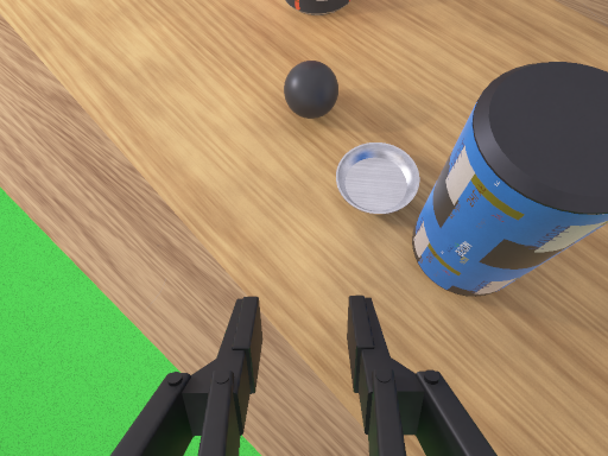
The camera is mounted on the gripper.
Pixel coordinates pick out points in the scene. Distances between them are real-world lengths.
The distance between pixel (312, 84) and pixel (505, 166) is 16.2 cm.
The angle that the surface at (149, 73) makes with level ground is 0 degrees.
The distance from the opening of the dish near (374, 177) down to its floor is 0.9 cm.
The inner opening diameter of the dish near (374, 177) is 5.3 cm.
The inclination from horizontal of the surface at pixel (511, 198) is 90 degrees.
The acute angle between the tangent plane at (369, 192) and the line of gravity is 90 degrees.
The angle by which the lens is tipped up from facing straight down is 24 degrees.
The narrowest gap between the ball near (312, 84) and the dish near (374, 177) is 3.5 cm.
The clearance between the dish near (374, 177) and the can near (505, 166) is 1.0 cm.
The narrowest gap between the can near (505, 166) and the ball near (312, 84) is 9.8 cm.
